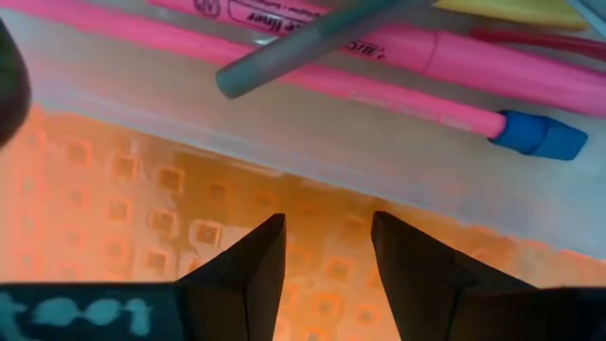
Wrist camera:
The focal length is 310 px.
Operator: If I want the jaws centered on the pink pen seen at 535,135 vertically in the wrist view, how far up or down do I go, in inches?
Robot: 1.4in up
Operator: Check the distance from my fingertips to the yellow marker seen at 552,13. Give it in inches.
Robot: 3.3in
